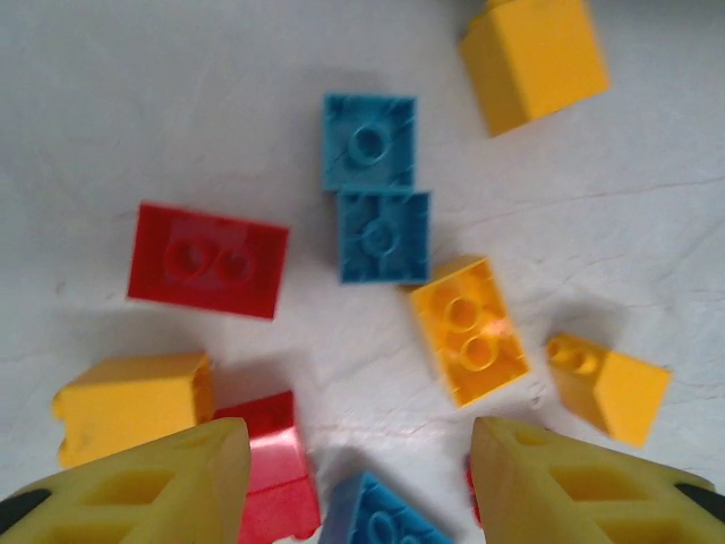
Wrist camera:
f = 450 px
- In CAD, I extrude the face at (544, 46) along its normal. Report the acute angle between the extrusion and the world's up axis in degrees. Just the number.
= 1
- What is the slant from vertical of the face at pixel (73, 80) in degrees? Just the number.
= 90
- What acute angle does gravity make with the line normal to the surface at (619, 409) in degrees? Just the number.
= 4
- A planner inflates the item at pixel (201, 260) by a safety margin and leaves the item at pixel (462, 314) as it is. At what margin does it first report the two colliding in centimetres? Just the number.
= 4.5
